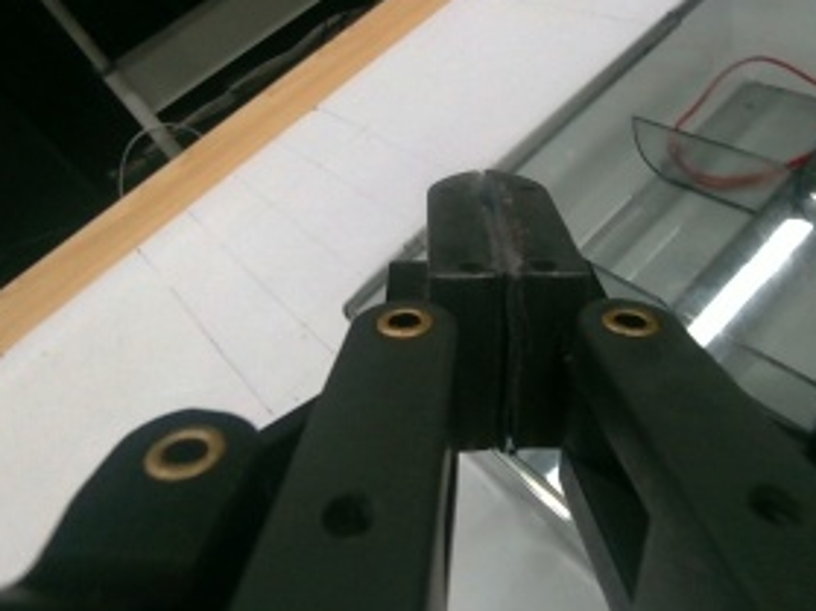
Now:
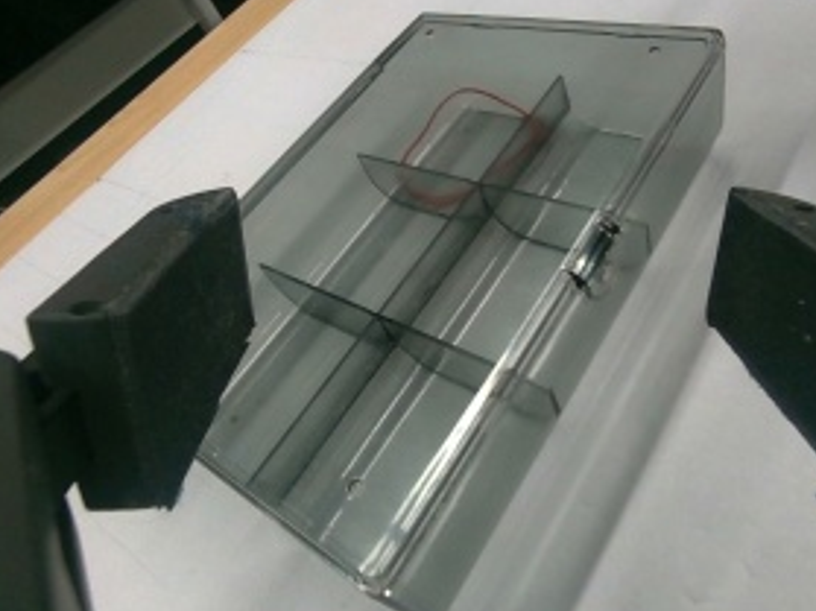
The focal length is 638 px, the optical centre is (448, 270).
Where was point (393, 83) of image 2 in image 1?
[685, 39]
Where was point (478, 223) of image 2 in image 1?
[781, 219]
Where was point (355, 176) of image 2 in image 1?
[615, 140]
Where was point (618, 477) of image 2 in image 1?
out of view
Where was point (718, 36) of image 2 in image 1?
out of view
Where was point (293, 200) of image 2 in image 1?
[563, 158]
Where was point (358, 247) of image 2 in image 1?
[613, 220]
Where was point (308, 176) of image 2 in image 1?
[582, 134]
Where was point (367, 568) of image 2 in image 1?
out of view
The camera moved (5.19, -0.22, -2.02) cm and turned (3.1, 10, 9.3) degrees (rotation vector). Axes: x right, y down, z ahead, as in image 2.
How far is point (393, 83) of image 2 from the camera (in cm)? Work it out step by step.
Same point in image 1: (685, 39)
Lens distortion: small
Corrected for the turn = (685, 39) rotated by (-3.1, -10, -9.3) degrees = (528, 62)
Parallax in x = 528 - 393 = 135 px
Pixels from centre = 528 - 448 = 80 px
Depth = (focal length * move right - pixels from centre * move ahead) / parallax = (638 * 5.19 - 80 * (-2.02)) / 135 = (3311.22 - (-161.6)) / 135 = 3472.82 / 135 = 25.7 cm
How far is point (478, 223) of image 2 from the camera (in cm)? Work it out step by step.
Same point in image 1: (781, 219)
Lens distortion: small
Corrected for the turn = (781, 219) rotated by (-3.1, -10, -9.3) degrees = (640, 215)
Parallax in x = 640 - 478 = 162 px
Pixels from centre = 640 - 448 = 192 px
Depth = (focal length * move right - pixels from centre * move ahead) / parallax = (638 * 5.19 - 192 * (-2.02)) / 162 = (3311.22 - (-387.84)) / 162 = 3699.06 / 162 = 22.8 cm
